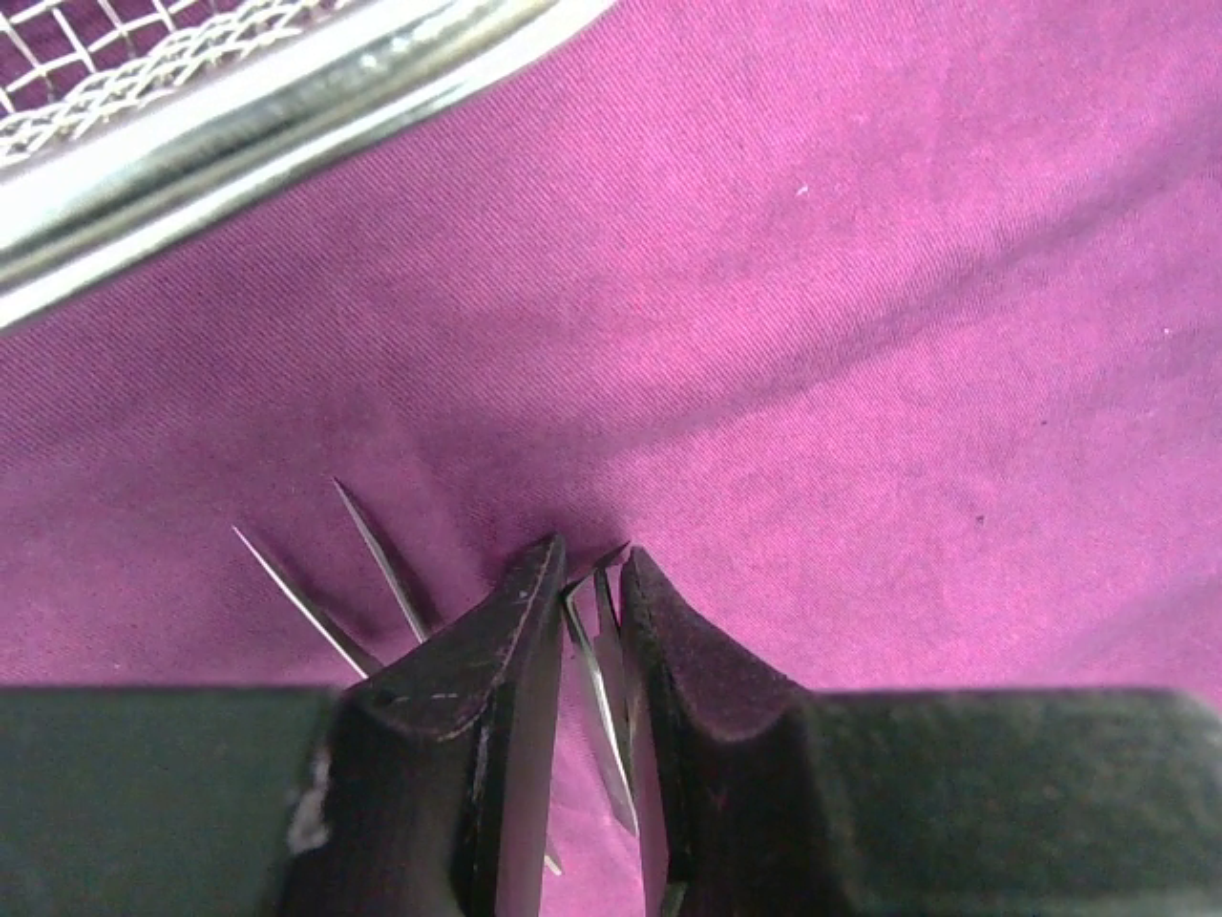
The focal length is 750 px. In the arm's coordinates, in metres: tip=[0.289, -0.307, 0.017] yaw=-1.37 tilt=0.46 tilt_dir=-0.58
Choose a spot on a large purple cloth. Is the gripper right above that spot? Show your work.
Large purple cloth: at (816, 300)
Spot straight below the gripper: (587, 558)
Offset right in the picture: about 0.043 m
Offset up in the picture: about 0.048 m
Picture right, in the arm's axes = (cos(yaw), sin(yaw)) = (cos(-1.37), sin(-1.37)) = (0.199, -0.980)
Picture up, in the arm's axes = (-sin(yaw), cos(yaw)) = (0.980, 0.199)
Move = offset right * picture right + offset up * picture up = 0.043 * (0.199, -0.980) + 0.048 * (0.980, 0.199) = (0.056, -0.033) m
New position = tip + move = (0.289, -0.307) + (0.056, -0.033) = (0.345, -0.340) m
Distance to move = sqrt(0.056^2 + (-0.033)^2) = 0.065 m
Lined up (within 0.02 m)? 0.065 >= 0.02, so no
